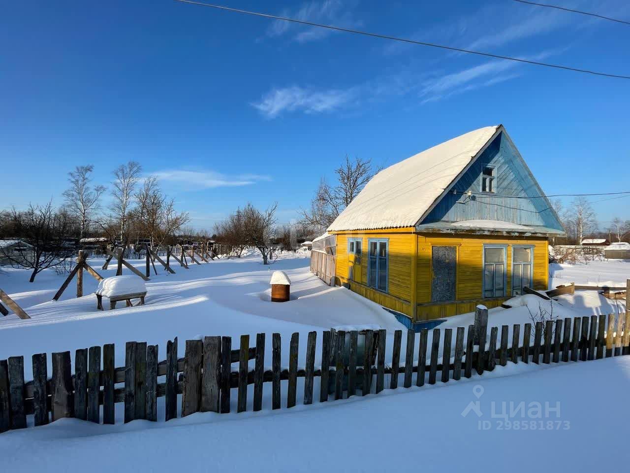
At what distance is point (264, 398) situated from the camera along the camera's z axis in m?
3.78

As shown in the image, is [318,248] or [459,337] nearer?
[459,337]

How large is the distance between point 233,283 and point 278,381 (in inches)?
420

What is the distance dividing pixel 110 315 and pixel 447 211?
32.9 ft

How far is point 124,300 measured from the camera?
9.84 meters

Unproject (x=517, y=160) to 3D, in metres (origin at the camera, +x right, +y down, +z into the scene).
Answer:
(7.22, -2.72, 10.66)

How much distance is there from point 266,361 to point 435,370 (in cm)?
279

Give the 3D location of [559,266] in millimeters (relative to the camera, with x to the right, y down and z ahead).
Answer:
(23346, 2839, 28438)

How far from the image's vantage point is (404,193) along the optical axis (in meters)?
11.4

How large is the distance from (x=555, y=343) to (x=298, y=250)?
155ft

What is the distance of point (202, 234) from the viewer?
68.3m

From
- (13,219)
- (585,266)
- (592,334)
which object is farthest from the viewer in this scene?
(585,266)

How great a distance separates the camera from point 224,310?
26.1ft

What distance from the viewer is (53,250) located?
55.0 ft

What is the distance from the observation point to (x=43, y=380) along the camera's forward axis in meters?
2.91

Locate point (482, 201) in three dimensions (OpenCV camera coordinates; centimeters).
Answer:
(576, -121, 1028)

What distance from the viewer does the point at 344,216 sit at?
656 inches

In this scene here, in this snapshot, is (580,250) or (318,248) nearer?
(318,248)

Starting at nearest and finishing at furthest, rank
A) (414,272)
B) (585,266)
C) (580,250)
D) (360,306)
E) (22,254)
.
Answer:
(414,272) → (360,306) → (22,254) → (585,266) → (580,250)

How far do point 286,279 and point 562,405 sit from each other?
26.3 ft

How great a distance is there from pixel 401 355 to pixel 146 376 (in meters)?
5.49

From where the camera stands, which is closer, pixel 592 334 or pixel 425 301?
pixel 592 334

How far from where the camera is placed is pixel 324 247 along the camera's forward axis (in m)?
17.4
